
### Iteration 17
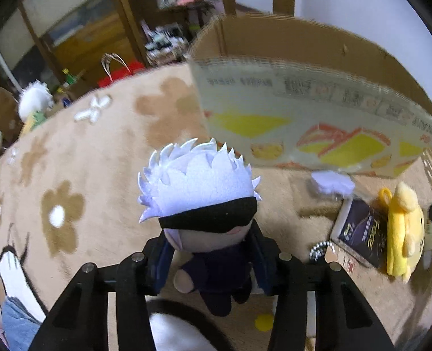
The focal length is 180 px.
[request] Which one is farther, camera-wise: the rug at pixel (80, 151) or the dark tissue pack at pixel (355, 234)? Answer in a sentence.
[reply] From the camera's viewpoint, the farther of the rug at pixel (80, 151) and the dark tissue pack at pixel (355, 234) is the rug.
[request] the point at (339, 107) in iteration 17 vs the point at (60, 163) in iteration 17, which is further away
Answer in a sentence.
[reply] Seen from the camera, of the point at (339, 107) in iteration 17 and the point at (60, 163) in iteration 17 the further one is the point at (60, 163) in iteration 17.

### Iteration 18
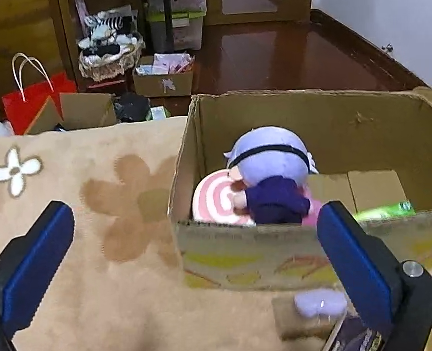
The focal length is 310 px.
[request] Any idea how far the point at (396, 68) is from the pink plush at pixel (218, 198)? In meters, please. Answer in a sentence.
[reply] The estimated distance from the pink plush at pixel (218, 198) to the point at (396, 68) is 1.529 metres.
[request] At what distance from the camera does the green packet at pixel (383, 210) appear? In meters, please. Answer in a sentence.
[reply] Seen from the camera, the green packet at pixel (383, 210) lies at a depth of 0.266 metres.
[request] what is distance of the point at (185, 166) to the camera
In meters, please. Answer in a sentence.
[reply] The camera sees the point at (185, 166) at a depth of 0.231 metres.

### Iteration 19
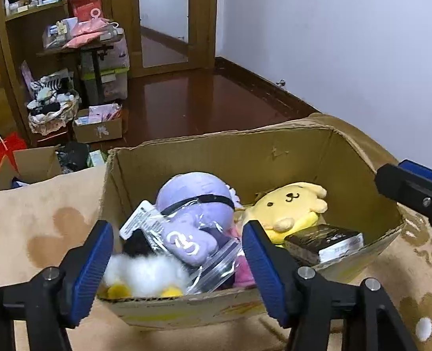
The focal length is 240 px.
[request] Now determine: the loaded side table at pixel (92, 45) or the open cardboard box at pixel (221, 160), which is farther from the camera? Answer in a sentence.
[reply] Comparing how far the loaded side table at pixel (92, 45) and the open cardboard box at pixel (221, 160) are from the camera, the farther is the loaded side table.
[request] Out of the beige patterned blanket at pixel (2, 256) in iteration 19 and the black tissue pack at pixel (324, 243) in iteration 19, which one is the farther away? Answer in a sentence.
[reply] Checking the beige patterned blanket at pixel (2, 256) in iteration 19 against the black tissue pack at pixel (324, 243) in iteration 19, the farther from the camera turns out to be the beige patterned blanket.
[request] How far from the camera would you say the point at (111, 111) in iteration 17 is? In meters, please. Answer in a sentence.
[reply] The range from the camera to the point at (111, 111) in iteration 17 is 0.240 metres.
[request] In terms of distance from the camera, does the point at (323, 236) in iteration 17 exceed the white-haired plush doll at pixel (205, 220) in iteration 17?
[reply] Yep
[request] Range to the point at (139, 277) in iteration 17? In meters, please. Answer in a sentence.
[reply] The camera's distance to the point at (139, 277) in iteration 17 comes out to 0.063 metres.
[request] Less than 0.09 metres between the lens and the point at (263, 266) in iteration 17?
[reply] Yep
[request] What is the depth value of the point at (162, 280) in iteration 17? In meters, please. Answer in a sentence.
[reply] Measured from the camera, the point at (162, 280) in iteration 17 is 0.069 metres away.
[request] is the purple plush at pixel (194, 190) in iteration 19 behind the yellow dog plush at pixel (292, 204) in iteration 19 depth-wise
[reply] Nope
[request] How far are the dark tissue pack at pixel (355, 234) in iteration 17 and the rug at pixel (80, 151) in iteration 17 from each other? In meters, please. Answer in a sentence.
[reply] The Euclidean distance from the dark tissue pack at pixel (355, 234) in iteration 17 to the rug at pixel (80, 151) in iteration 17 measures 0.356 metres.
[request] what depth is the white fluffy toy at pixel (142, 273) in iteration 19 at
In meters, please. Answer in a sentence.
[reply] The white fluffy toy at pixel (142, 273) in iteration 19 has a depth from the camera of 0.139 metres.
